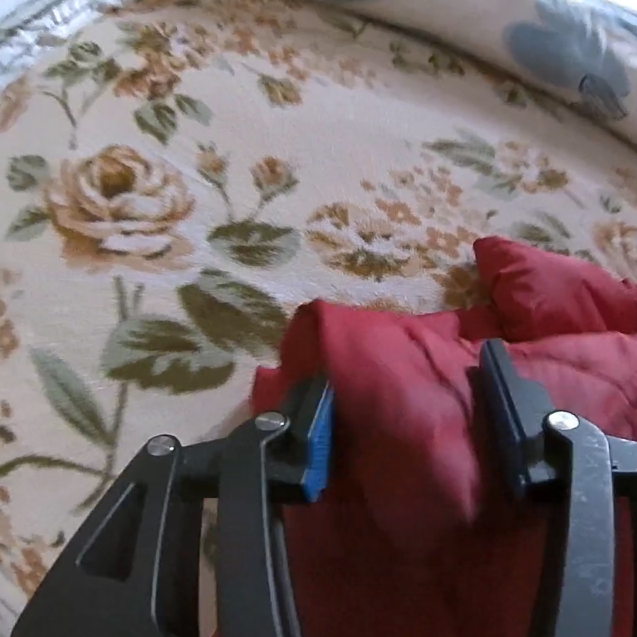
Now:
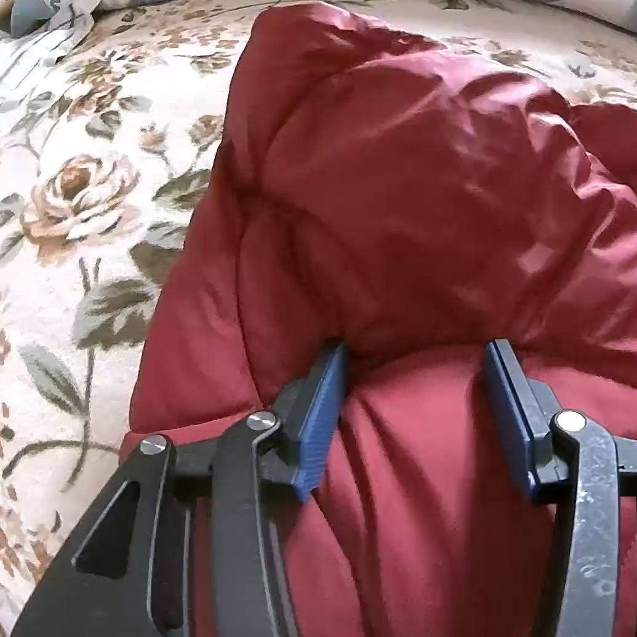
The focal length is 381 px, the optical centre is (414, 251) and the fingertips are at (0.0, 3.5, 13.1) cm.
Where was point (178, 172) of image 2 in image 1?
[238, 217]
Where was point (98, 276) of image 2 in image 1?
[138, 305]
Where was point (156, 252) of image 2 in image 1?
[208, 302]
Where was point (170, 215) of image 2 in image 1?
[226, 264]
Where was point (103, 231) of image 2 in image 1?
[147, 255]
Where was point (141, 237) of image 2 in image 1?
[193, 279]
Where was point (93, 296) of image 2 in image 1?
[131, 326]
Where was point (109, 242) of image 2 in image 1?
[155, 271]
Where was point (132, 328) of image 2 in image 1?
[175, 375]
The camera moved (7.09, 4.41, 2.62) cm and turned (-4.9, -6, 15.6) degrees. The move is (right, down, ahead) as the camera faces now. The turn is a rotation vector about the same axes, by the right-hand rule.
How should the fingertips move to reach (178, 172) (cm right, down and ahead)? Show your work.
Same point in image 1: (238, 217)
Lens distortion: too large to triangulate
Depth ≈ 24.4 cm
Right of the camera ≈ -17.8 cm
Down from the camera ≈ -6.0 cm
Offset = (right, down, depth) - fingertips = (-17.8, -6.0, 24.4) - (0.0, 3.5, 13.1) = (-17.8, -9.5, 11.3) cm
Between the fingers? no
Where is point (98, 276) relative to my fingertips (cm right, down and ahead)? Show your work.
Same point in image 1: (138, 305)
Lens distortion: too large to triangulate
Depth ≈ 19.2 cm
Right of the camera ≈ -21.5 cm
Down from the camera ≈ 1.7 cm
Offset = (right, down, depth) - fingertips = (-21.5, 1.7, 19.2) - (0.0, 3.5, 13.1) = (-21.5, -1.8, 6.1) cm
Between the fingers? no
